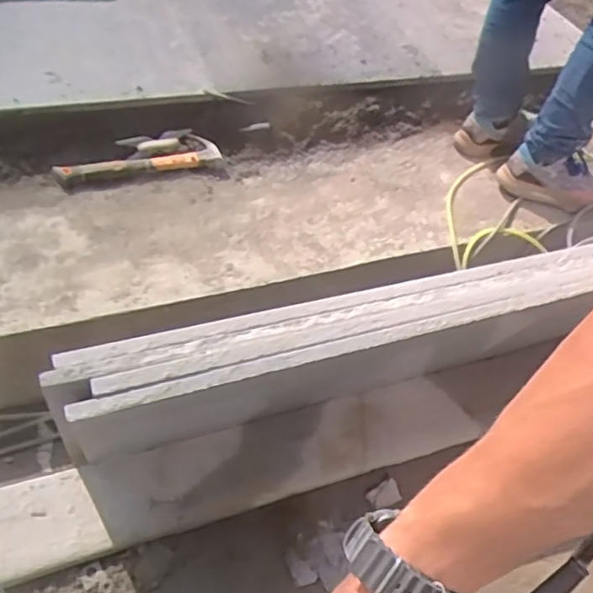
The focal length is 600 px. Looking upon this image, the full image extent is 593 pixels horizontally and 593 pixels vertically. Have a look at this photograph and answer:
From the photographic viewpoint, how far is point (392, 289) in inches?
28.53

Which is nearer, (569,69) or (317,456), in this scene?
(317,456)

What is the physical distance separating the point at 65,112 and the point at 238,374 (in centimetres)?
76.8

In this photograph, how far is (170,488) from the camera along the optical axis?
77.5 centimetres

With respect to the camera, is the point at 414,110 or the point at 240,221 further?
the point at 414,110

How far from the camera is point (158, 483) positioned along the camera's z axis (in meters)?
0.776

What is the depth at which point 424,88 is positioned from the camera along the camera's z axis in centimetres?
145.7

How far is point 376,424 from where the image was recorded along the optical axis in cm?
87.9

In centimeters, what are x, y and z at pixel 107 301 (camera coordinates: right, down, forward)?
(-32.1, 0.9, 102.1)

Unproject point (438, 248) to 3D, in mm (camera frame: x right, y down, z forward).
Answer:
(290, -99, 1229)

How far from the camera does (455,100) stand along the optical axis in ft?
4.850

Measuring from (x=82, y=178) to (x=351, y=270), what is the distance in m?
0.555

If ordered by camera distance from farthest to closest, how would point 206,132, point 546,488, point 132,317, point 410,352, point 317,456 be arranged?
point 206,132, point 132,317, point 317,456, point 410,352, point 546,488

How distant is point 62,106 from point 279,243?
48.5 cm

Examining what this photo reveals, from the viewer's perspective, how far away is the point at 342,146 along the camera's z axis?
137.9 centimetres

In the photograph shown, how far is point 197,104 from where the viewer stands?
1.256 meters

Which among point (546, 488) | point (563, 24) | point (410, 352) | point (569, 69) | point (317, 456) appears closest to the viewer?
point (546, 488)

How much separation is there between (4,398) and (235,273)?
0.449m

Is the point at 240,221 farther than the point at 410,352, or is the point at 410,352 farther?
the point at 240,221

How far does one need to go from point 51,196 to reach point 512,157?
96.9cm

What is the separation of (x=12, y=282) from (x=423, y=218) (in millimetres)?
800

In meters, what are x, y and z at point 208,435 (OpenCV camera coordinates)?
(-0.120, 0.189, 0.821)

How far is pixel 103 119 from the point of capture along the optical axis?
1.180 metres
